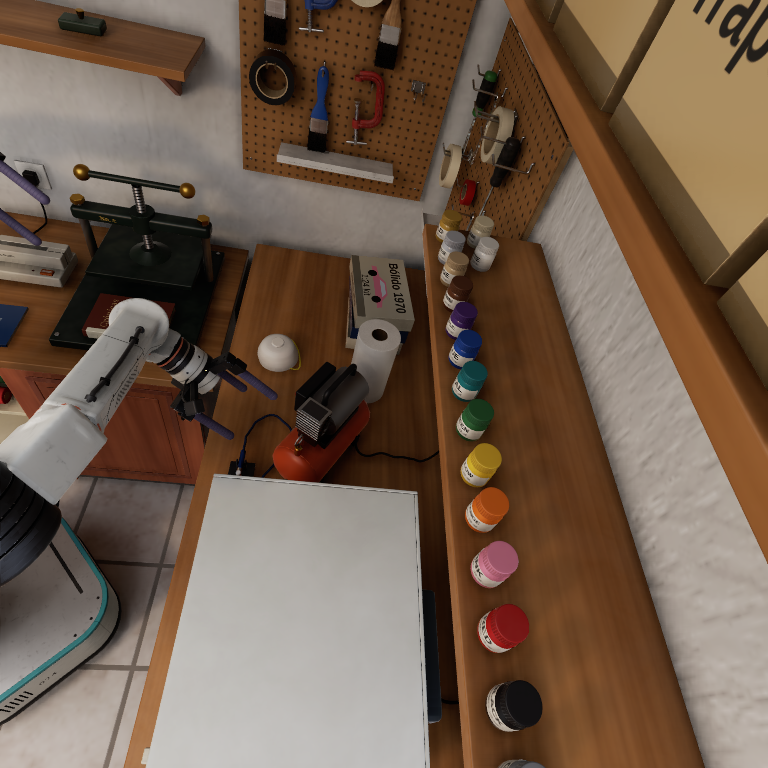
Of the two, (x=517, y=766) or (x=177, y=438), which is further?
(x=177, y=438)

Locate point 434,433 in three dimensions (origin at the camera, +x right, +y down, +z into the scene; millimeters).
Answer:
(143, 140, 1397)

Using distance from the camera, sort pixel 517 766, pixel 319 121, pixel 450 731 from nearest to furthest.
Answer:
pixel 517 766 → pixel 450 731 → pixel 319 121

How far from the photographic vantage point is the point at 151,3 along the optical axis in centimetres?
120.7

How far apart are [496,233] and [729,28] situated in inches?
33.42

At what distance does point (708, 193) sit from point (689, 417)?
0.33 m

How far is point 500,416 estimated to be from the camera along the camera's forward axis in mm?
637

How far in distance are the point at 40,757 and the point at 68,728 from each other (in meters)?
0.09

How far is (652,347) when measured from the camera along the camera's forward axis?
0.58 meters

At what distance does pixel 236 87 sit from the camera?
1.36 metres

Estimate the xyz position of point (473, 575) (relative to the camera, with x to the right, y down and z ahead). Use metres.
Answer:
(0.090, 0.193, 0.499)

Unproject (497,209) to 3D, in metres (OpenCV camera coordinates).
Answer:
(0.251, -0.386, 1.093)

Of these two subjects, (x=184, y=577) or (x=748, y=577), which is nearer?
(x=748, y=577)

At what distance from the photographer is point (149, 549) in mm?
1859

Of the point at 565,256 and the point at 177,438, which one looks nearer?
the point at 565,256

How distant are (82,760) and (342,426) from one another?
1.33 meters

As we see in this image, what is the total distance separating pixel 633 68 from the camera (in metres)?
0.34

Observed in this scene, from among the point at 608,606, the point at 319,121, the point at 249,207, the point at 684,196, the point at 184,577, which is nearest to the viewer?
the point at 684,196

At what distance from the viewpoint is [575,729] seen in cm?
43.8

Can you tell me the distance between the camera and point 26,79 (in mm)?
1341

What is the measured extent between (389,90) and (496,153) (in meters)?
0.47

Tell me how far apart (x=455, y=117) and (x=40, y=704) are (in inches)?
85.45

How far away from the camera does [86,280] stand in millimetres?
1507
